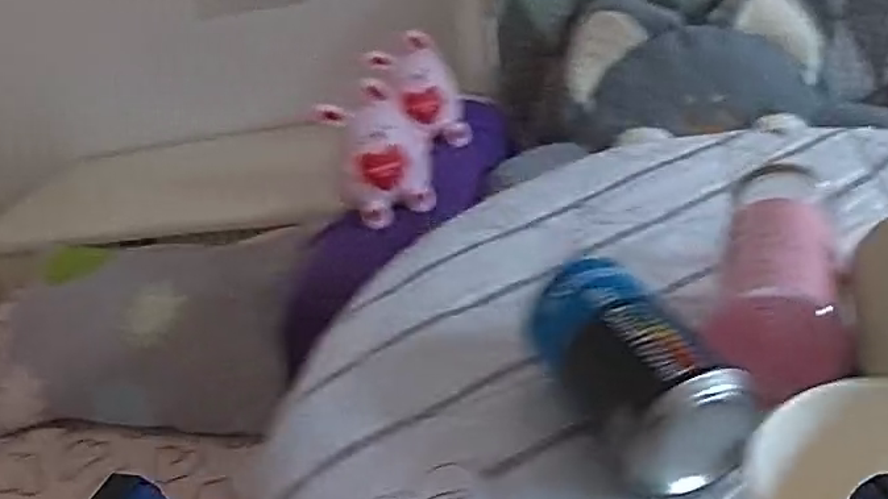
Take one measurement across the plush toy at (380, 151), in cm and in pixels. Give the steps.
Actual size ≈ 11.1 cm
Edge pixels: (342, 165), (428, 135)
Size in the image = sqrt((428 - 342)^2 + (165 - 135)^2) = 91 px
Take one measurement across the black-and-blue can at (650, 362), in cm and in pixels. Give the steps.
Actual size ≈ 5.5 cm
Edge pixels: (595, 426), (683, 325)
Size in the image = sqrt((683 - 595)^2 + (426 - 325)^2) = 134 px
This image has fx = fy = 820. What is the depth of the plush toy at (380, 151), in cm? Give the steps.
Distance from the camera = focal length * actual size / size in the image = 820 * 11.1 / 91 = 100.0 cm
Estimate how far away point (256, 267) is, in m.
1.134
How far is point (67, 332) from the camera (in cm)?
115.2
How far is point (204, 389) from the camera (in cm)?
107.0
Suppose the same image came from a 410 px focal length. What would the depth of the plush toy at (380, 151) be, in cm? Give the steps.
Distance from the camera = focal length * actual size / size in the image = 410 * 11.1 / 91 = 50.0 cm
